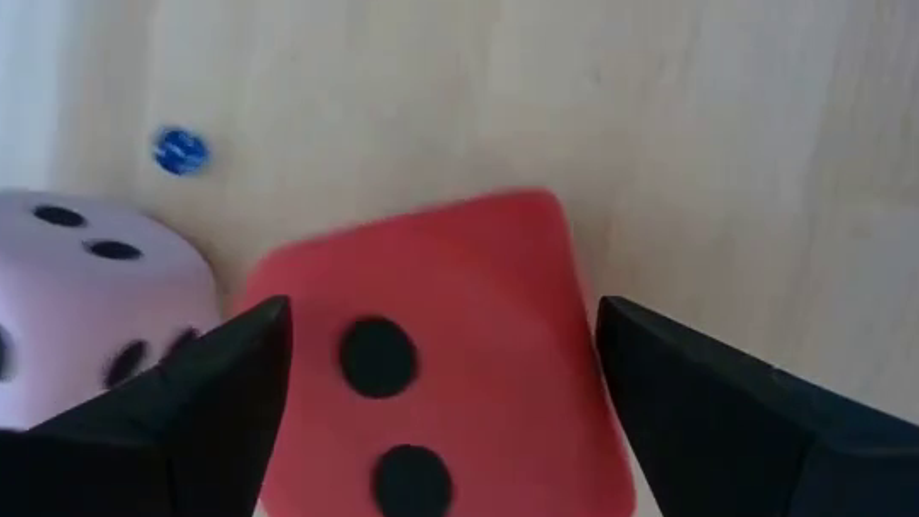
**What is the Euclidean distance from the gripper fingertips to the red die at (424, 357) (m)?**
0.009 metres

